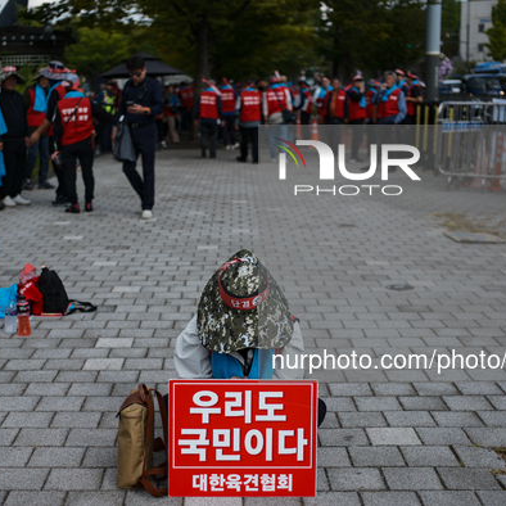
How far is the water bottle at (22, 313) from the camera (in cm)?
566.8
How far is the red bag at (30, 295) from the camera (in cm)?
616.8
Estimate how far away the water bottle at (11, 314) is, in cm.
577.7
